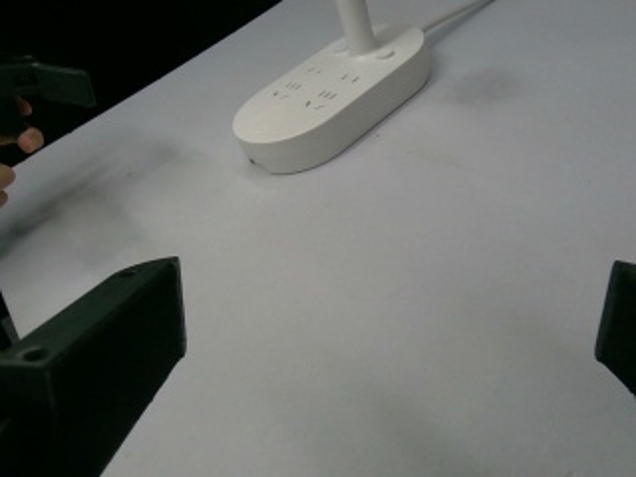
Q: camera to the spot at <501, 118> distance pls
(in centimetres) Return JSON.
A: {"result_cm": 28.1}
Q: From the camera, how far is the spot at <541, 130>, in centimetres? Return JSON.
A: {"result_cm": 25.9}
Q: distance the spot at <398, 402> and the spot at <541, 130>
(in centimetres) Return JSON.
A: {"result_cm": 19.0}
